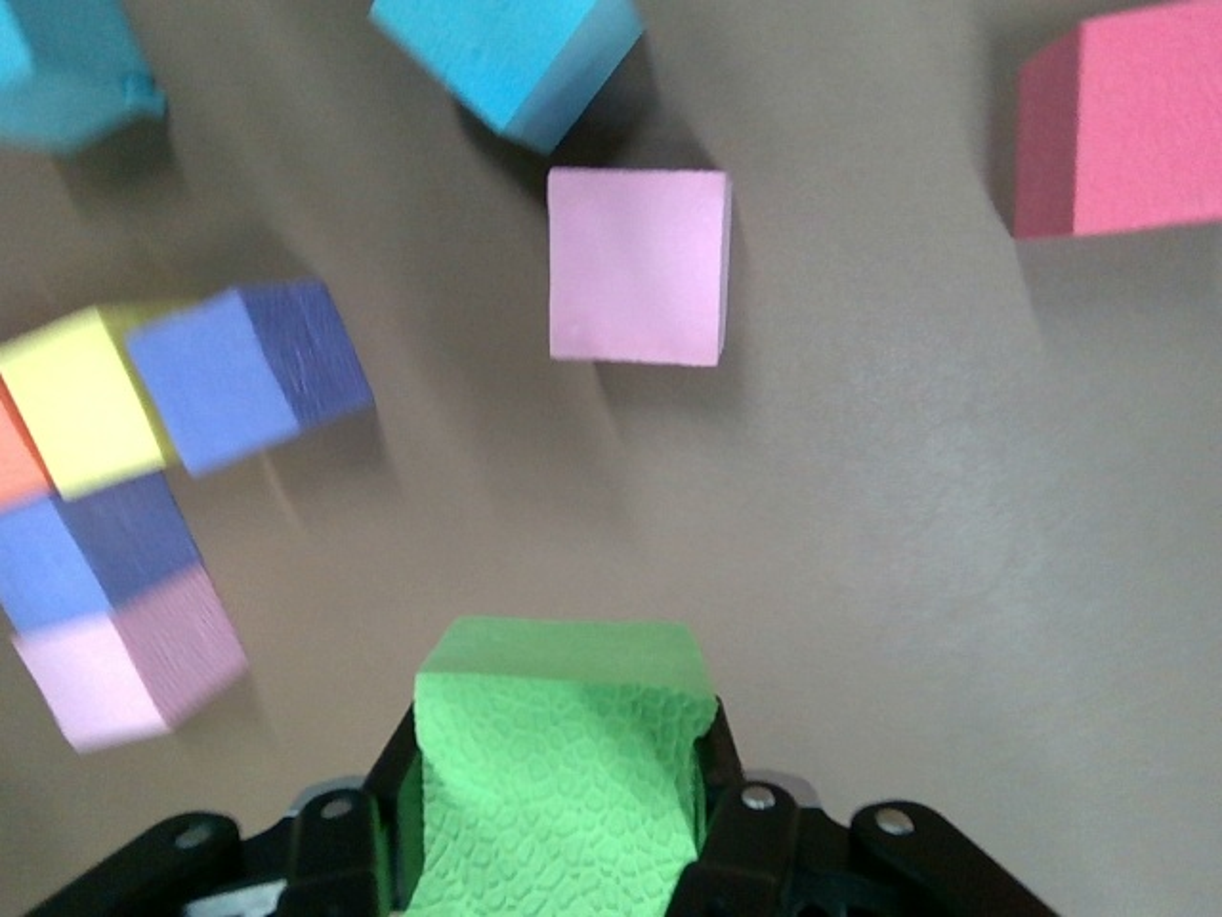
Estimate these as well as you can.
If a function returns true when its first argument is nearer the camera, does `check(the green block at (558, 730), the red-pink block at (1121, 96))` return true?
yes
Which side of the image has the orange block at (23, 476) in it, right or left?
left
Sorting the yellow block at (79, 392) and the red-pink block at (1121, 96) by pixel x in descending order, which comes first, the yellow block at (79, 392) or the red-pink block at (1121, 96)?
the red-pink block
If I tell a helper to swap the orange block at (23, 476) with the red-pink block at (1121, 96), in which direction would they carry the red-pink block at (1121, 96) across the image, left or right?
left
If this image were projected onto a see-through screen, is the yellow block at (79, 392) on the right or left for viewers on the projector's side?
left
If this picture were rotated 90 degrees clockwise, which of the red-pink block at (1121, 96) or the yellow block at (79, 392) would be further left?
the yellow block
